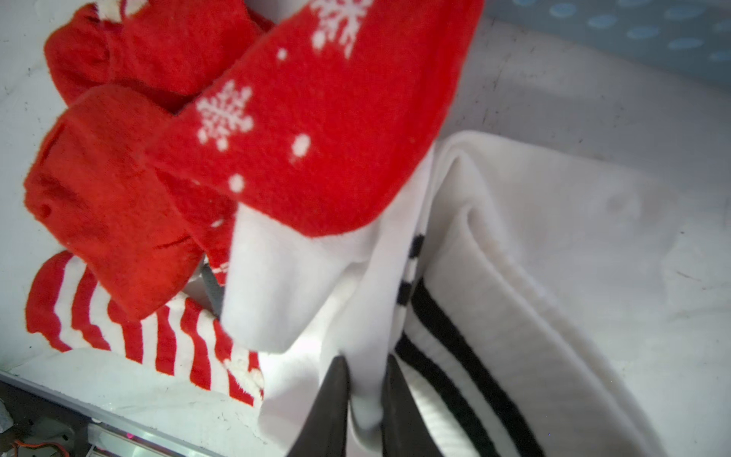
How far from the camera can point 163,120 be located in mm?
114

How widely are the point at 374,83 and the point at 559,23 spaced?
105 mm

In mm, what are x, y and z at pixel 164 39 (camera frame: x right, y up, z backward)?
(-90, 79, -118)

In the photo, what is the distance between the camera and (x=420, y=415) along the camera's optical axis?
0.219ft

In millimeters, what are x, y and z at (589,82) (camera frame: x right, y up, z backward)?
(107, 62, -120)

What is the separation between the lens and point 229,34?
0.382 feet

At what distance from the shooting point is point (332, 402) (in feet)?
0.232

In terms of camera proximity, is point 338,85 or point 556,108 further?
point 556,108

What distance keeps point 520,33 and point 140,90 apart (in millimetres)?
184

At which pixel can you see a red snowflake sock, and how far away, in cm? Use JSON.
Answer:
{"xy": [317, 118], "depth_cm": 6.1}

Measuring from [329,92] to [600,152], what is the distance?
0.458ft

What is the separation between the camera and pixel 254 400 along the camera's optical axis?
18.5 centimetres

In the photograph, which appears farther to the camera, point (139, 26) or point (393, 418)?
point (139, 26)

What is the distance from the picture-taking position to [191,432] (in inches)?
8.25

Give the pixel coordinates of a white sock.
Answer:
(534, 245)

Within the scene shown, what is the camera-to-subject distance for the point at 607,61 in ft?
0.386

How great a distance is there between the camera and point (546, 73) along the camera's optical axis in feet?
0.402

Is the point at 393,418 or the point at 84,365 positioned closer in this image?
the point at 393,418

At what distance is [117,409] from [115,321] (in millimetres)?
97
